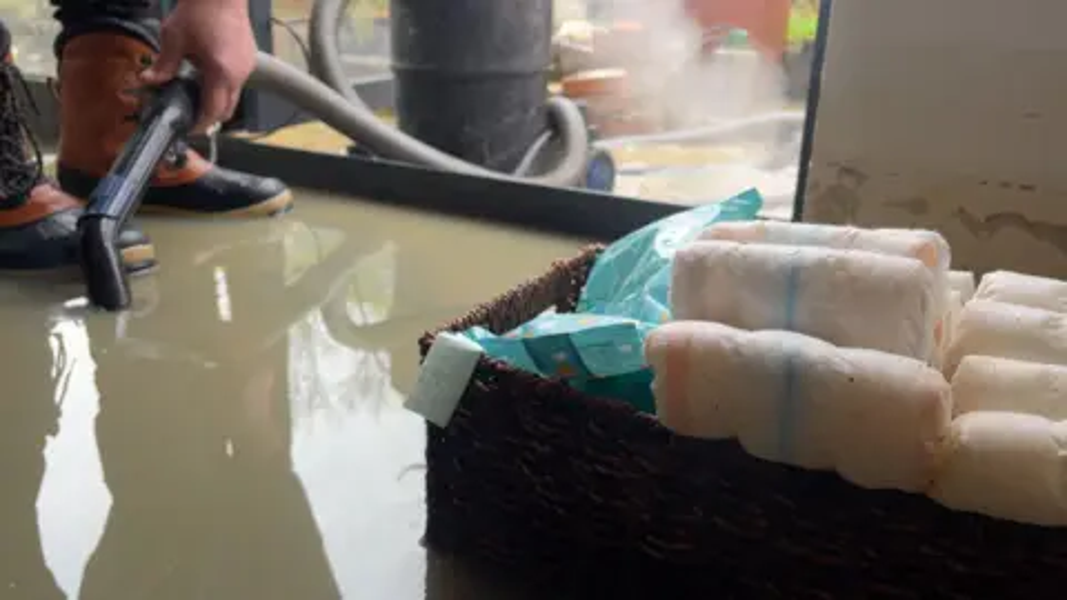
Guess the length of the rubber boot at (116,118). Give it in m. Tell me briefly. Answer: The longest visible dimension of the rubber boot at (116,118) is 0.38 m.
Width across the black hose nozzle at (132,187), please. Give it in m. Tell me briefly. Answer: The span of the black hose nozzle at (132,187) from edge to edge is 0.05 m.
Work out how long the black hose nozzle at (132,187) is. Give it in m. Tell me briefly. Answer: The longest visible dimension of the black hose nozzle at (132,187) is 0.32 m.
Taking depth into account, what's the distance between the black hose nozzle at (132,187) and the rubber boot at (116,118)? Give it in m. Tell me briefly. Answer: The black hose nozzle at (132,187) and the rubber boot at (116,118) are 0.27 m apart.
